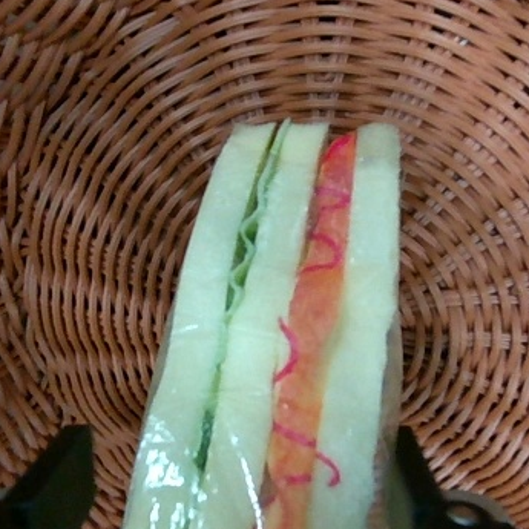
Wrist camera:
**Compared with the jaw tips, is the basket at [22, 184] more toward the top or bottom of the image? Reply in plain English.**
The basket at [22, 184] is closer to the top edge than the jaw tips.

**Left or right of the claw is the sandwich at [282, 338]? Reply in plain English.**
Relative to the gripper, the sandwich at [282, 338] is on the right.

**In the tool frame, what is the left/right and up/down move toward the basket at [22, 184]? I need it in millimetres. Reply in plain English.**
Aligning the claw with the basket at [22, 184] in the end effector's frame takes 76 millimetres to the left and 69 millimetres up.

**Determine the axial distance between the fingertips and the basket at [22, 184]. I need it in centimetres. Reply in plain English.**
Only counting the approach direction, the basket at [22, 184] is forward of the fingertip plane by 4.7 centimetres.

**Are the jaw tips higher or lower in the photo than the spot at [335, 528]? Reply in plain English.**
The jaw tips are higher in the photo.

